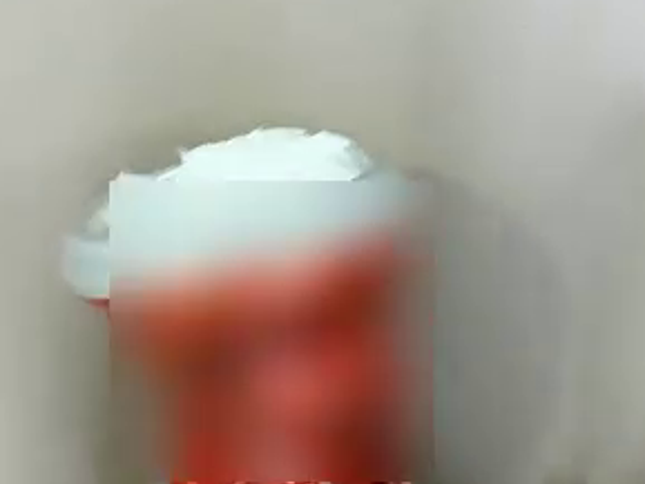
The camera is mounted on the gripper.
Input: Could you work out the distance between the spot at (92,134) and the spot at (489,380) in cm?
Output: 8.2 cm
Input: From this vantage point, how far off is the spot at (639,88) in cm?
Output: 13.3 cm
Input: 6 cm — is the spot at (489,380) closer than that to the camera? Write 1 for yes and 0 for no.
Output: 0
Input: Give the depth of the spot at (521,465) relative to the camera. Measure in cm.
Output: 14.8 cm
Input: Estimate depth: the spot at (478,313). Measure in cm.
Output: 14.1 cm
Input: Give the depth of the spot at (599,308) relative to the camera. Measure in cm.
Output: 14.2 cm
